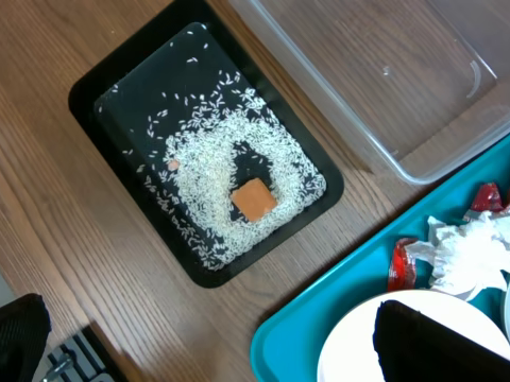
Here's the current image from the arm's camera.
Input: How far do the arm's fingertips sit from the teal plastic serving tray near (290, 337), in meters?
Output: 0.328
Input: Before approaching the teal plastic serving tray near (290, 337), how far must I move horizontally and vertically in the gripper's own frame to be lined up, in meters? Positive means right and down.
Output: (0.087, 0.243)
